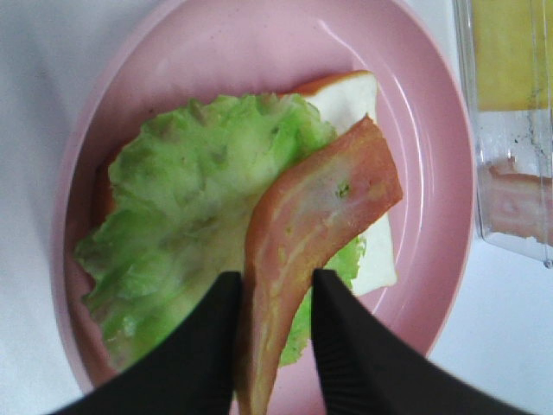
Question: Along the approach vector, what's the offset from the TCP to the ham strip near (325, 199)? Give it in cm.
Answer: 4.4 cm

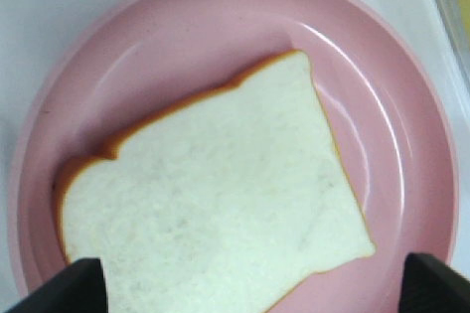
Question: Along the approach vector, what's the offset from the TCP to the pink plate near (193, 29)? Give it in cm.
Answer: 12.3 cm

